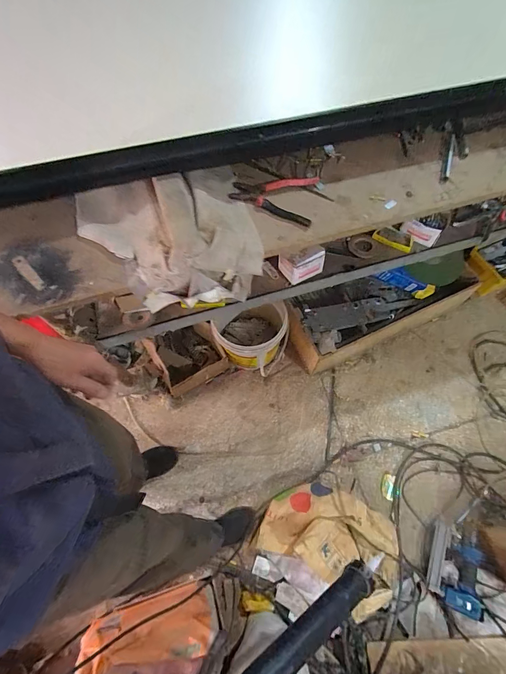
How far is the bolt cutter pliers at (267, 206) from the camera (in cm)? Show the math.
Edge pixels: (229, 197), (318, 179)
Actual size across the view ≈ 20.0 cm
Size in pixels = √((318 - 229)² + (197 - 179)²) = 91 px
Focal length ≈ 340 px
Depth = focal length × actual size / size in pixels = 340 × 20.0 / 91 = 74.7 cm
